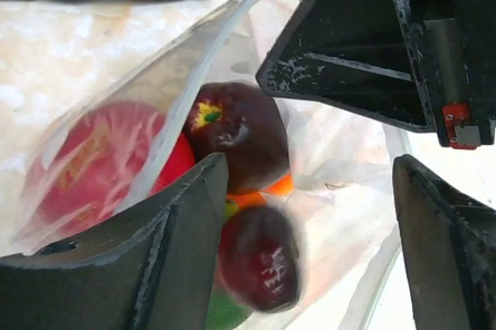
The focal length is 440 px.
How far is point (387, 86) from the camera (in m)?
0.156
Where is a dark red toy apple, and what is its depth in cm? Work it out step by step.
Position in the image: (259, 256)
Edges: (259, 206), (259, 310)
Size in the image = 310 - 206 = 104 px
True size ≈ 4.8 cm
Depth = focal length · true size / size in the image = 440 · 4.8 / 104 = 20.3 cm
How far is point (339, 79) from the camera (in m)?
0.163
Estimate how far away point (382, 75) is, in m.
0.152
